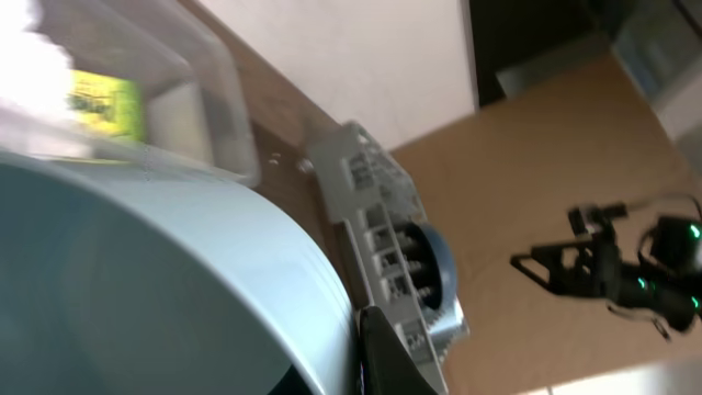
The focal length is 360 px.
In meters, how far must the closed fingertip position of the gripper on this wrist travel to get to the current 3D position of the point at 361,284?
0.48

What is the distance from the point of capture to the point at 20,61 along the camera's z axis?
0.611ft

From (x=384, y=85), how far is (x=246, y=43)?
0.36m

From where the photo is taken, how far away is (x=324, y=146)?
0.64m

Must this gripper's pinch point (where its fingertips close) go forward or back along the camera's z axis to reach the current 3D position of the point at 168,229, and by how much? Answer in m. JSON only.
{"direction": "back", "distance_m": 0.037}

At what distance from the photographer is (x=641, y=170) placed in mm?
958

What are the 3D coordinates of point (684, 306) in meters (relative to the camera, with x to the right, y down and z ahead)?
(0.390, 0.128, 0.416)

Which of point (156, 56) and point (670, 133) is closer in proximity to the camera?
point (156, 56)

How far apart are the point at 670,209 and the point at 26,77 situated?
1.25 m

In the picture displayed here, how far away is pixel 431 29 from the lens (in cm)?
70.8

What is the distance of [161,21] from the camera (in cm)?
24.5

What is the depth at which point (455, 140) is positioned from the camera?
1.15m

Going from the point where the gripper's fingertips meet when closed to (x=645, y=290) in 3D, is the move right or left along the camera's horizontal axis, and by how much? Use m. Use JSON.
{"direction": "right", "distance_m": 0.356}

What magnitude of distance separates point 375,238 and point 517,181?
67.1 centimetres

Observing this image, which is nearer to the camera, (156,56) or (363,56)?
(156,56)

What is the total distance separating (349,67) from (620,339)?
964mm

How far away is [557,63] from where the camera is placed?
108.6cm

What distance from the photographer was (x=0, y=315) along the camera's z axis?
10.3 cm

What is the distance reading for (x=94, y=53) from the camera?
0.802ft

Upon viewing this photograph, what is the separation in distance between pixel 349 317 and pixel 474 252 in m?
1.06

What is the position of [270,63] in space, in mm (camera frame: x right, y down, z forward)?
(-151, -244, 643)

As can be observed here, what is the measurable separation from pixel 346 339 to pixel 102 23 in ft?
0.87

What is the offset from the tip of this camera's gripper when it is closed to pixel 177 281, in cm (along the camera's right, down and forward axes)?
(-5.1, -0.9, 0.8)

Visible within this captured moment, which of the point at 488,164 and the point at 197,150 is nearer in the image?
the point at 197,150

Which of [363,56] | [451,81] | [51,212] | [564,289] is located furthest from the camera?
[451,81]

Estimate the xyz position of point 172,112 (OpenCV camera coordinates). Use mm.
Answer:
(-145, -68, 283)

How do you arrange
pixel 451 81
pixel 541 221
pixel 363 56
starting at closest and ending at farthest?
pixel 363 56
pixel 451 81
pixel 541 221
